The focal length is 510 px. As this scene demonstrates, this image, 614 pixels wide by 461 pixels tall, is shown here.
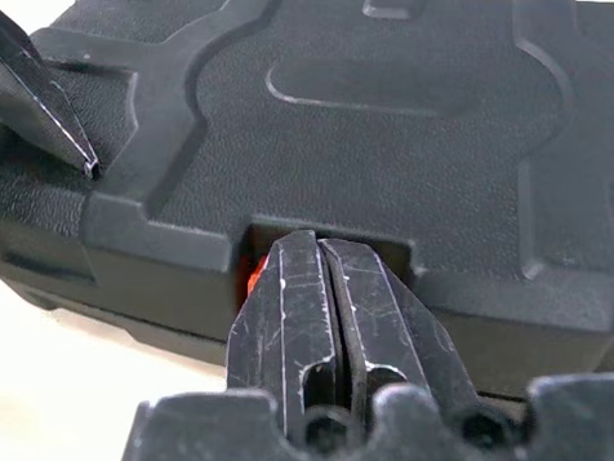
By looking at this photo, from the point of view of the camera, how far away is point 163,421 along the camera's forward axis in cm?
4.7

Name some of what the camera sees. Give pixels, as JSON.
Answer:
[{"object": "latch", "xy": [252, 276]}]

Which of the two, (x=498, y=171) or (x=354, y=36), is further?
(x=354, y=36)

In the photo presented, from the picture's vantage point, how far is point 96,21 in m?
0.172

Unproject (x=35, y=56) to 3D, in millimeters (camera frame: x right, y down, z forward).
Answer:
(-69, -45, 128)

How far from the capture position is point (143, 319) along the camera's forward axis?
14.1 cm

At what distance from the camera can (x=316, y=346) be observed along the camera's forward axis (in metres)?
0.064

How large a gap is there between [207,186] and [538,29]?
11.7 centimetres

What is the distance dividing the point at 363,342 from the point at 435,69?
11.1 centimetres

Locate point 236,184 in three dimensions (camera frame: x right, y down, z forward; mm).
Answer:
(-17, -11, 123)

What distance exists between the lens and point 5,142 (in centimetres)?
13.3

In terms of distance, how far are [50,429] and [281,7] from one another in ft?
0.502

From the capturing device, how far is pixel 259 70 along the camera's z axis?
0.502ft

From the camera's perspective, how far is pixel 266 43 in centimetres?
16.3

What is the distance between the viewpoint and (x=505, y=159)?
4.98 inches

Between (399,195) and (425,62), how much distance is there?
57 millimetres

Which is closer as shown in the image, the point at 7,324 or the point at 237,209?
the point at 237,209
